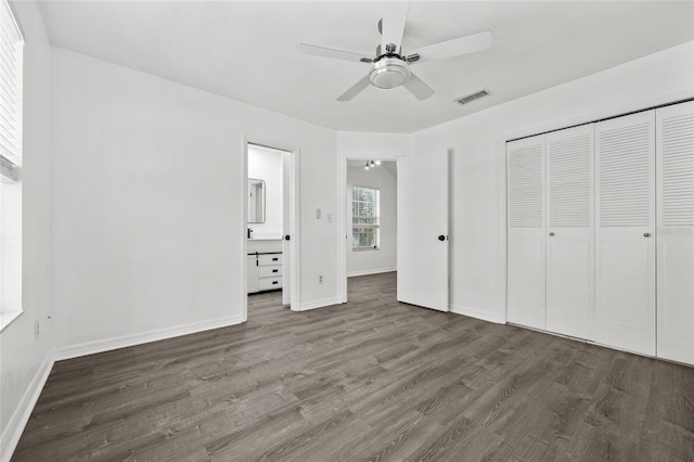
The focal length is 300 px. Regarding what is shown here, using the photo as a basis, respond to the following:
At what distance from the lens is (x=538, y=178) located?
3.18 m

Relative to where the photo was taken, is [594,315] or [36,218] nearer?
[36,218]

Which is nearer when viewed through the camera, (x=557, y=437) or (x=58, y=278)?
(x=557, y=437)

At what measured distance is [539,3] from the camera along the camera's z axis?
1901mm

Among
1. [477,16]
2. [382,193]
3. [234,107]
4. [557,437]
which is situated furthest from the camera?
[382,193]

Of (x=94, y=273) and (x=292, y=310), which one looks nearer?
(x=94, y=273)

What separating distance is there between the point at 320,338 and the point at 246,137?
7.84 feet

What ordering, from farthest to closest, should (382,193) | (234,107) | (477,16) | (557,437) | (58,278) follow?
(382,193)
(234,107)
(58,278)
(477,16)
(557,437)

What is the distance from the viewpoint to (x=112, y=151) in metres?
2.64

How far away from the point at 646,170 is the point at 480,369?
7.26 ft

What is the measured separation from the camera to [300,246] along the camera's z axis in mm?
3955

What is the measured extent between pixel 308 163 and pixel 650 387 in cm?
384

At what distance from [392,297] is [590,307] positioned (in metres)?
2.51

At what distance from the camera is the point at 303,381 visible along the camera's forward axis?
210 cm

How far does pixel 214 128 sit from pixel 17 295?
2154 millimetres

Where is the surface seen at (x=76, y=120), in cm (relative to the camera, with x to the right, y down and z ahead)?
(-229, -93, 250)

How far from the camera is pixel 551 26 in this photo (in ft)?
6.90

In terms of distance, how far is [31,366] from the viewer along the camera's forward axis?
1.85 meters

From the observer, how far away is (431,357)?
2.48 meters

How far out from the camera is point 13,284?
168 cm

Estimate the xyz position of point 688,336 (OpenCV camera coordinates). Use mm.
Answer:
(2686, 833, 2330)

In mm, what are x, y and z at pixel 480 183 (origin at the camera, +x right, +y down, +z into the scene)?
(1643, -579, 3629)

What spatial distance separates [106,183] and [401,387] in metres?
2.97
